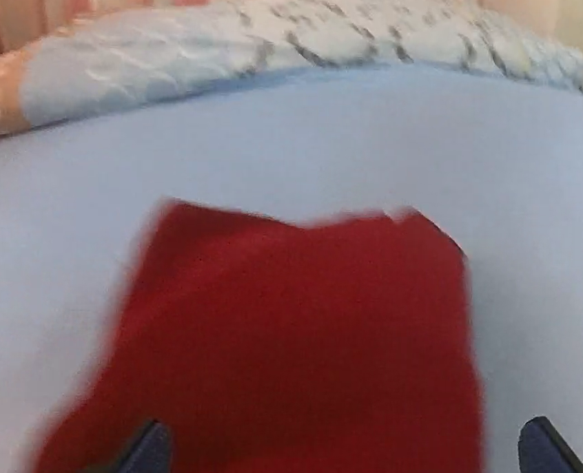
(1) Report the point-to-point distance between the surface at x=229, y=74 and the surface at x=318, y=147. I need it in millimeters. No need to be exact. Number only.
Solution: 342
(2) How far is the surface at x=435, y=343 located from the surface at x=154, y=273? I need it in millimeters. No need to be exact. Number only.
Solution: 177
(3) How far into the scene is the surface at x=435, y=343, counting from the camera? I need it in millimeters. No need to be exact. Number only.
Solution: 181
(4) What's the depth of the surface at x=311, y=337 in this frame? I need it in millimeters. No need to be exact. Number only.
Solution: 194
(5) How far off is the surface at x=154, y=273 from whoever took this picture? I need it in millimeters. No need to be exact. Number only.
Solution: 264
